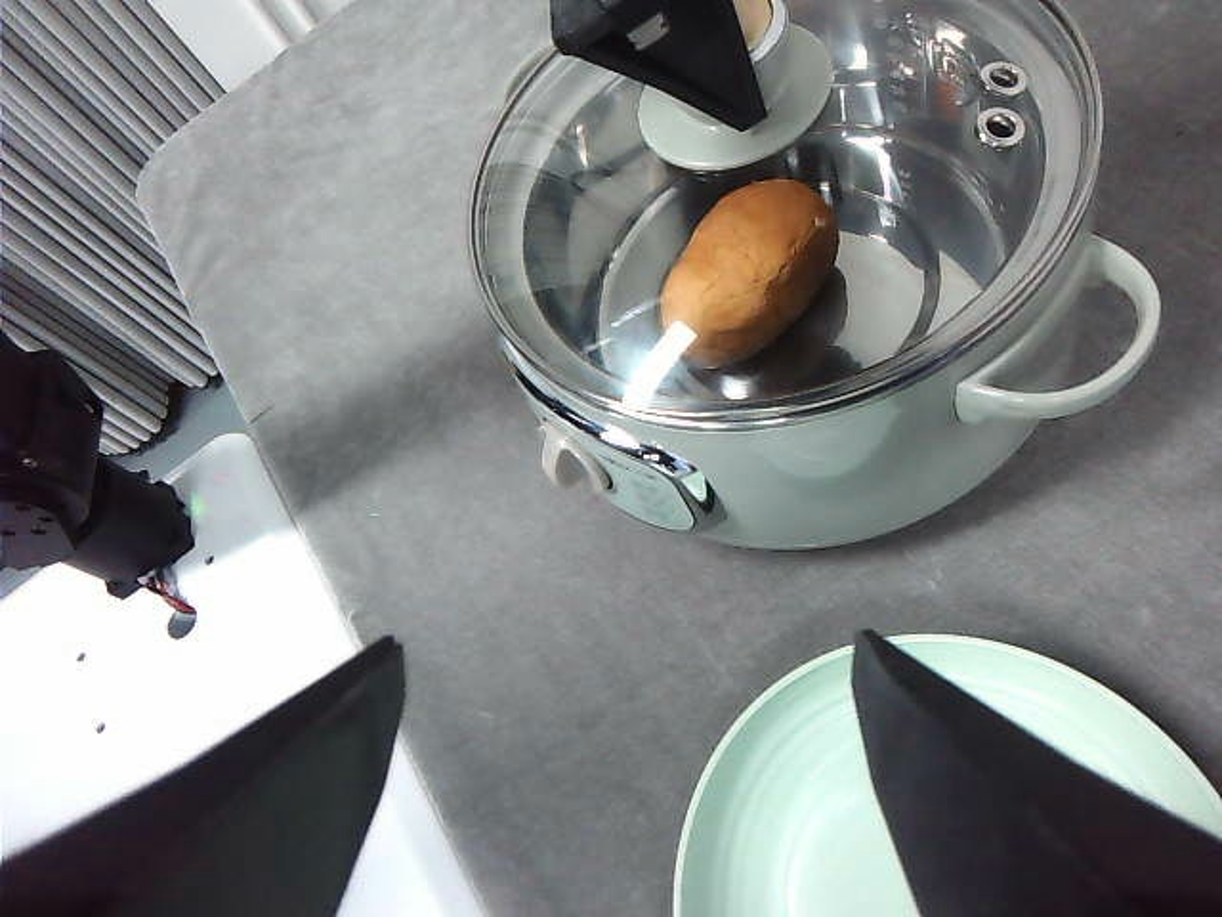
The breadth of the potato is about 8.0 centimeters.
